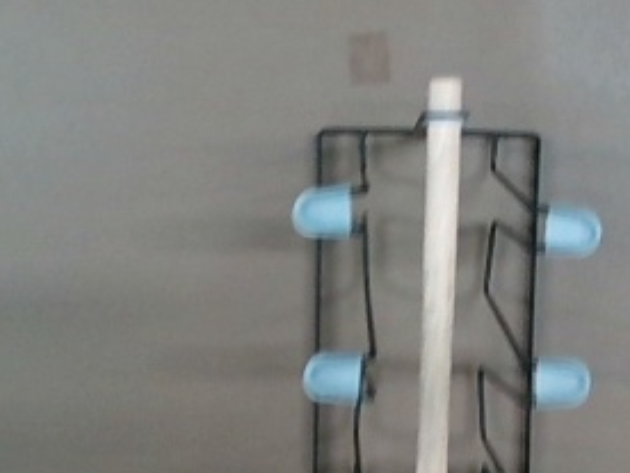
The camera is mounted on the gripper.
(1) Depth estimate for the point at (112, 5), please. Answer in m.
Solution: 0.531 metres
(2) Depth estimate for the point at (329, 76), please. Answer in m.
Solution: 0.522 metres
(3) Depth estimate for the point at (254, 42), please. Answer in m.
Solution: 0.525 metres
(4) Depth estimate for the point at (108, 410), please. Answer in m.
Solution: 0.550 metres
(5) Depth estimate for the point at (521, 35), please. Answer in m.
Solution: 0.510 metres
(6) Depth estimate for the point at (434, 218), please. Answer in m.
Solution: 0.356 metres
